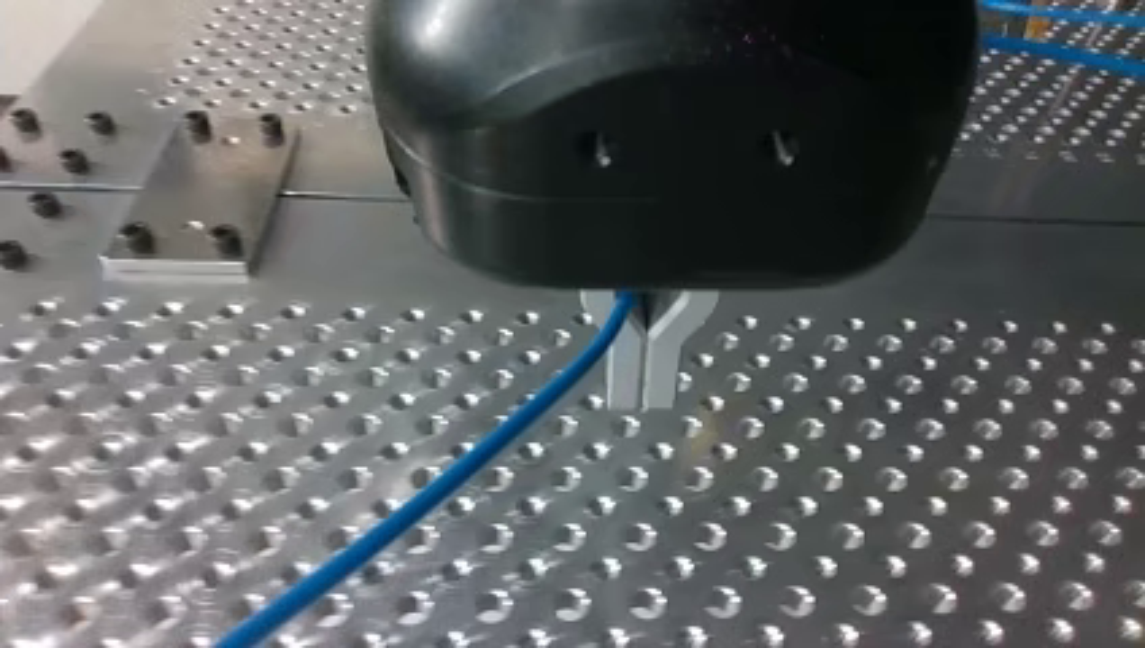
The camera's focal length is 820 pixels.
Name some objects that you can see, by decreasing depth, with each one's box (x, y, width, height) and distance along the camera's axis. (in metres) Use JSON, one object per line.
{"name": "black bolt", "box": [259, 113, 25, 33], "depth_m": 0.353}
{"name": "black bolt", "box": [84, 111, 32, 24], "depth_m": 0.348}
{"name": "black bolt", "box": [11, 108, 30, 27], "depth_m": 0.345}
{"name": "black bolt", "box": [184, 111, 27, 29], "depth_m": 0.344}
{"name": "black bolt", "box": [59, 148, 30, 28], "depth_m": 0.326}
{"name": "rectangular metal plate", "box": [103, 119, 194, 159], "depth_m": 0.311}
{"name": "black bolt", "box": [27, 192, 35, 27], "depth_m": 0.305}
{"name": "black bolt", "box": [208, 224, 35, 32], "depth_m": 0.291}
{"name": "black bolt", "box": [119, 221, 35, 33], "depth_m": 0.287}
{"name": "black bolt", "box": [0, 240, 30, 30], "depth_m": 0.284}

